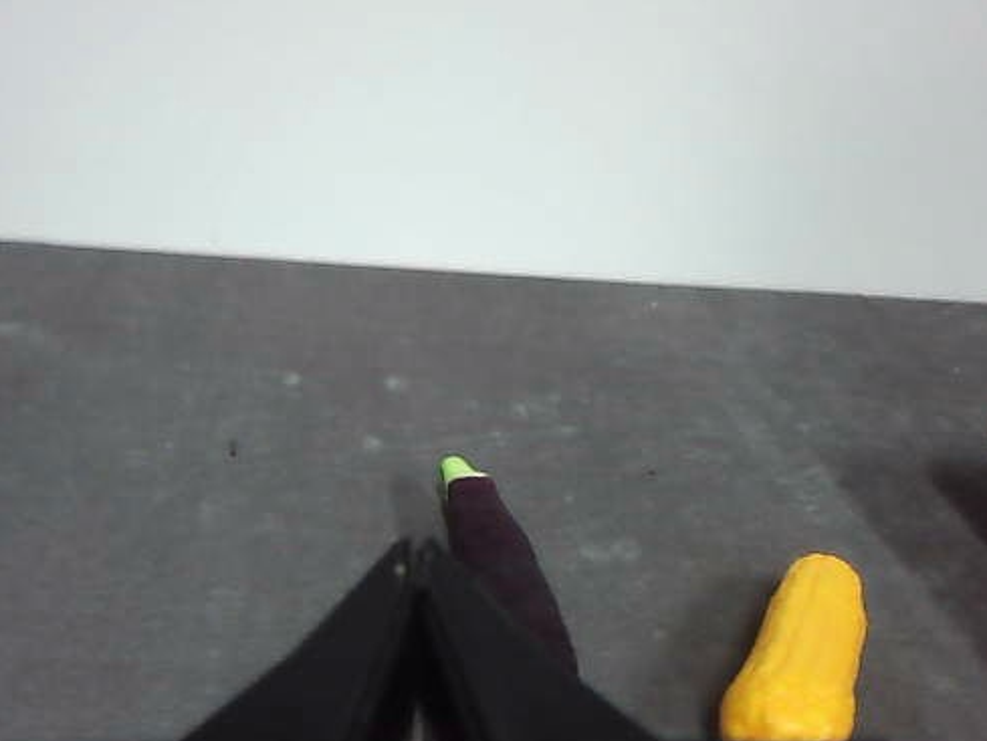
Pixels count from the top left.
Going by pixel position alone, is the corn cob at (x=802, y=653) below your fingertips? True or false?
True.

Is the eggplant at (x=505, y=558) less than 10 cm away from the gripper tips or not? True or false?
False.

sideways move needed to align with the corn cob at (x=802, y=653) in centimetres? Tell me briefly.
14.8 cm to the right or so.

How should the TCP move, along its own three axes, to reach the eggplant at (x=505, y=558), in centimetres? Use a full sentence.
You'd move 3.8 cm to the right, 13.3 cm down and 22.3 cm forward.

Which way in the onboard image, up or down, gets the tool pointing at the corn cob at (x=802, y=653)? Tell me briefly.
Down from the camera's view.

